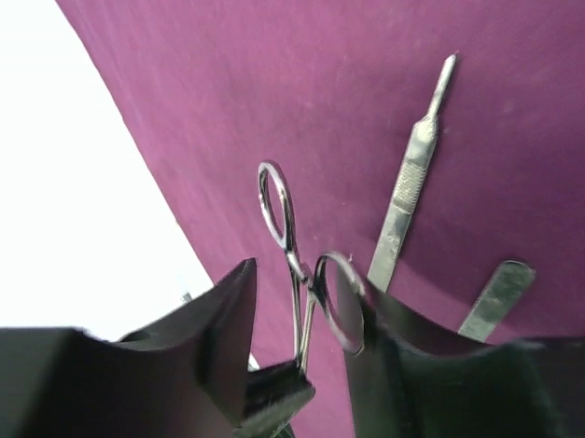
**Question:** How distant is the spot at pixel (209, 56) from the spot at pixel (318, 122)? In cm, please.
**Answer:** 7.9 centimeters

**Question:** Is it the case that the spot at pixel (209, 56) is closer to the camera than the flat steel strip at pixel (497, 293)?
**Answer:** No

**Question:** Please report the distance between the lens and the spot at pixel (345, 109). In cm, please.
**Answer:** 13.2 centimeters

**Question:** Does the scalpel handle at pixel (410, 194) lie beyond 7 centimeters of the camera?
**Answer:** Yes

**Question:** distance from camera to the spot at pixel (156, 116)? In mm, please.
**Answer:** 296 millimeters

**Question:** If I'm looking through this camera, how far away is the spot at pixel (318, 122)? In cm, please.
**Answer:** 14.7 centimeters

